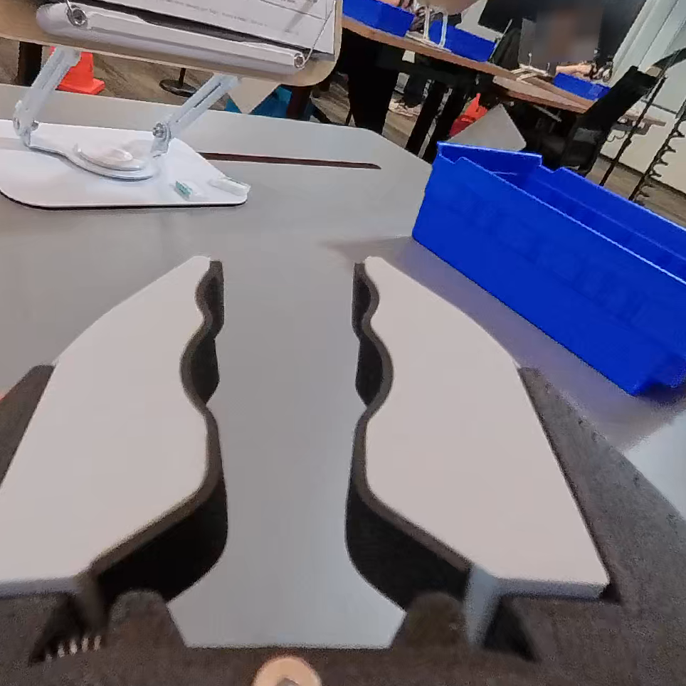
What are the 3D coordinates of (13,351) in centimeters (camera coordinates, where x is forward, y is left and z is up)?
(28.3, 17.1, -0.3)

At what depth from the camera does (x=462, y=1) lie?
8.776 feet

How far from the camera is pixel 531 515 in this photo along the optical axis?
7.4 centimetres

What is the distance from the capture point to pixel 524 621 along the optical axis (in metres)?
0.06

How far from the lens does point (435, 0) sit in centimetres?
262.1

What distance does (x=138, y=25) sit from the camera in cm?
34.5

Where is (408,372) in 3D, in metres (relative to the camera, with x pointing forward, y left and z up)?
(0.094, -0.010, -0.004)

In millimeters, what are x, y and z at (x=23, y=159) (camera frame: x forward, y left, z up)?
(444, 268, 156)

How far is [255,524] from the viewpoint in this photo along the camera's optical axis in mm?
257

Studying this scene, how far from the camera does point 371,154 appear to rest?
0.87m

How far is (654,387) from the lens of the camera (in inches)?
20.74

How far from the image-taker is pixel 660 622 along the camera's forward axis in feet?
0.21
